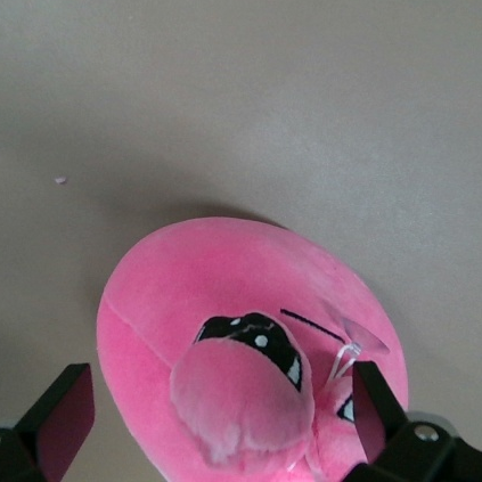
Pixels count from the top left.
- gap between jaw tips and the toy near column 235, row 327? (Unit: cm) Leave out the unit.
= 2.2
